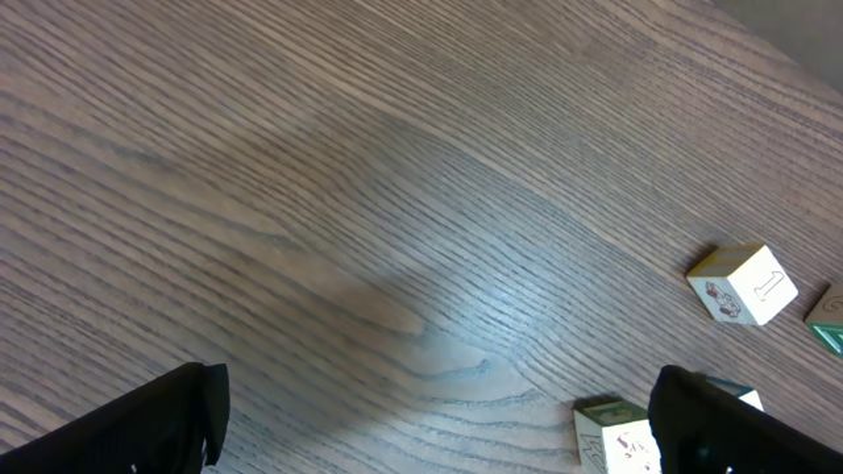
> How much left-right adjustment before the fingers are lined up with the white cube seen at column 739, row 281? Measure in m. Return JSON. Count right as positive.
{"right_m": 0.159}
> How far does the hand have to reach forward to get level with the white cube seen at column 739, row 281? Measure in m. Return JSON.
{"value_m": 0.112}
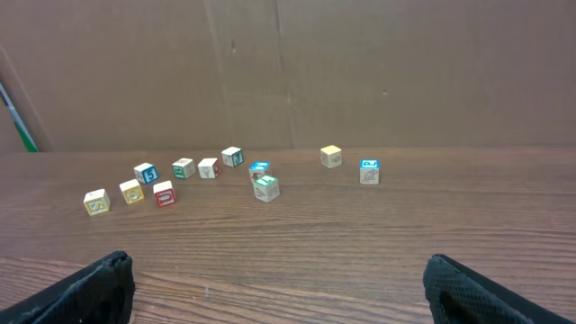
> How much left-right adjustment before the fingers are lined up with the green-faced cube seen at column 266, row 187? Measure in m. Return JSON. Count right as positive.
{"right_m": -0.031}
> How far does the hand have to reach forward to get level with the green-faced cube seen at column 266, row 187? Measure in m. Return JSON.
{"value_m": 0.328}
